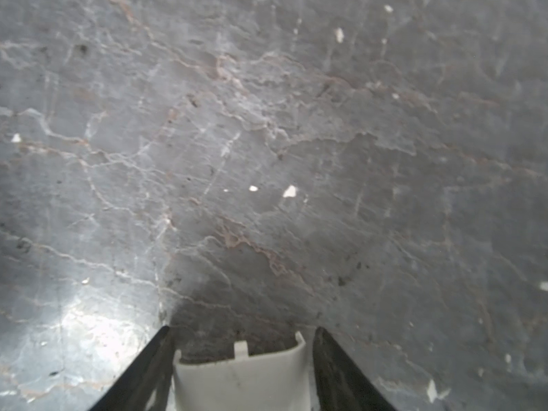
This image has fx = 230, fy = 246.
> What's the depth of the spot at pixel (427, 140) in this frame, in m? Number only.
0.118
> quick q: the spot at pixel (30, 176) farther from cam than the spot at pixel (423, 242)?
no
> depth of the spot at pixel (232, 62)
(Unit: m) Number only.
0.097
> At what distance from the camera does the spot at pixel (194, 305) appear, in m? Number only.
0.094
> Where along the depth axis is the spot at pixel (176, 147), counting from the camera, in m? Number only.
0.092
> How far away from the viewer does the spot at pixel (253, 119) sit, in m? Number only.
0.100
